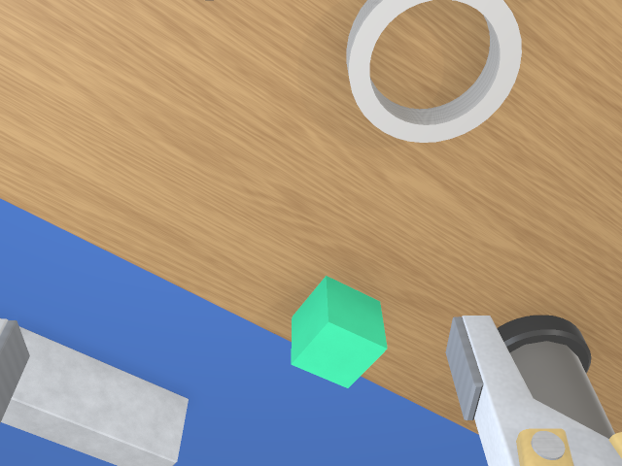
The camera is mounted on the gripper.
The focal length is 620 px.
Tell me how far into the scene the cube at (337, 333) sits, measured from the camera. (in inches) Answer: 18
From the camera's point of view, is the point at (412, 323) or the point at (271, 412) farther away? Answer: point at (271, 412)
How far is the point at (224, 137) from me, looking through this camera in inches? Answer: 16
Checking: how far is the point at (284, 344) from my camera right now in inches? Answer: 73
